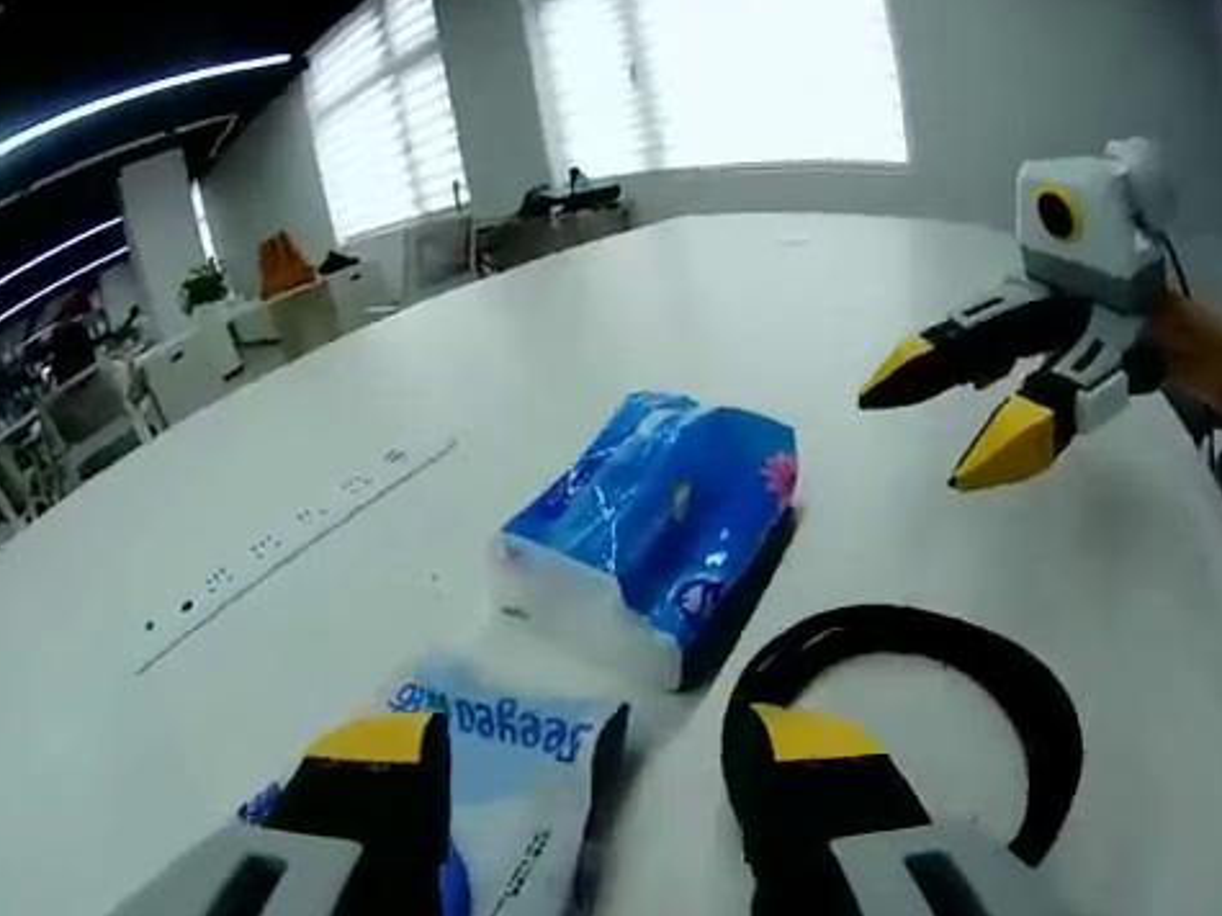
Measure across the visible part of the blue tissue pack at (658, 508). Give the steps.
True size ≈ 11.8 cm
Opposite edges: (587, 651), (709, 407)
Apparent size = √((709 − 587)² + (651 − 407)²) = 273 px
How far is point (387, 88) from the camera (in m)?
3.093
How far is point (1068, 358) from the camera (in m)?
0.170
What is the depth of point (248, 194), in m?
4.483
